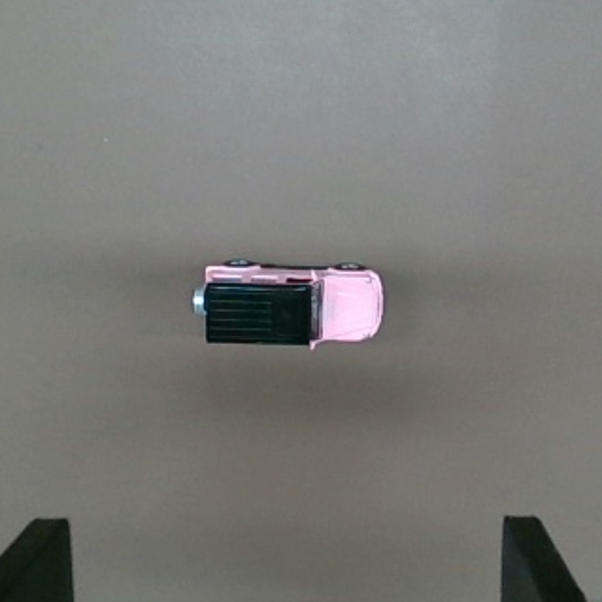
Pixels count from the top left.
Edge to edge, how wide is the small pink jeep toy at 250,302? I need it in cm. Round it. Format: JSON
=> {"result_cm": 5}
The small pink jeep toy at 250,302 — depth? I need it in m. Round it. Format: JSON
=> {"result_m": 0.49}
